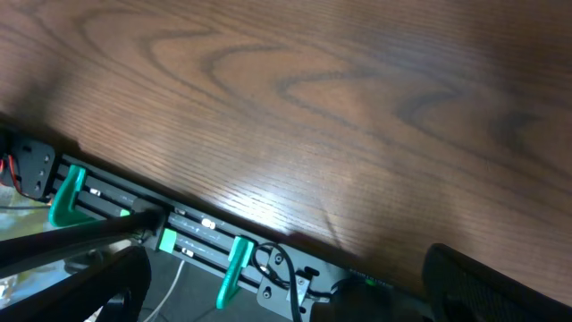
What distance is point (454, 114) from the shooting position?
0.966ft

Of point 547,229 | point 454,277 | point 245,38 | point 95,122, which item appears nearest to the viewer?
point 454,277

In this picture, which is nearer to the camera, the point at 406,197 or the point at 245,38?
the point at 406,197

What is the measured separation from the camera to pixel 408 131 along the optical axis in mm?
303

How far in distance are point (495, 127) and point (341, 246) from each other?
19.6 cm

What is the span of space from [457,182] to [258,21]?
0.922 ft

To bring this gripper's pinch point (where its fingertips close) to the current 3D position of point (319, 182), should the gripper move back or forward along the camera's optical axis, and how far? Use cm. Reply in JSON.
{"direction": "forward", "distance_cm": 22.4}

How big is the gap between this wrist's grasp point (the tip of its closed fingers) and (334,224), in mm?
228

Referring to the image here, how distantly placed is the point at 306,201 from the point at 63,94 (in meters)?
0.363

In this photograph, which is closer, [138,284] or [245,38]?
[138,284]

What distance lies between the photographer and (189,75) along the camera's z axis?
0.358 metres

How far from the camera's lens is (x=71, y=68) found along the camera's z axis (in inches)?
15.54

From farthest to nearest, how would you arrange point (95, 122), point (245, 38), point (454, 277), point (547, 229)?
point (95, 122) → point (245, 38) → point (547, 229) → point (454, 277)

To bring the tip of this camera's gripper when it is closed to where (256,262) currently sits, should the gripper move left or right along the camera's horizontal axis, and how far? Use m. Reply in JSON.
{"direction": "left", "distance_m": 0.028}

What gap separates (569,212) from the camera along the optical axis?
0.270m

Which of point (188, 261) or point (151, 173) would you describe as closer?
point (188, 261)

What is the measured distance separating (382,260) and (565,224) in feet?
0.561

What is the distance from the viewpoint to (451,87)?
296 mm

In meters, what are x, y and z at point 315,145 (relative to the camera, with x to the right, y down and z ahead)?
(0.036, -0.016, 0.322)

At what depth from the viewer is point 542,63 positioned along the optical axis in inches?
11.03

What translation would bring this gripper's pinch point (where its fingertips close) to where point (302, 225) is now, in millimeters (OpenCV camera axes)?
(21, 38, 226)

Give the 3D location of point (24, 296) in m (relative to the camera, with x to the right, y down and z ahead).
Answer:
(-0.317, 0.168, 0.353)

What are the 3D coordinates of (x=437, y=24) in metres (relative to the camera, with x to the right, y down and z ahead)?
(0.162, -0.142, 0.301)

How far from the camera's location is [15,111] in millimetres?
411

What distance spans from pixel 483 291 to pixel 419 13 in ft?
1.044

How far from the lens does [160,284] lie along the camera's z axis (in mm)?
346

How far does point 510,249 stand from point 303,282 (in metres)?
0.204
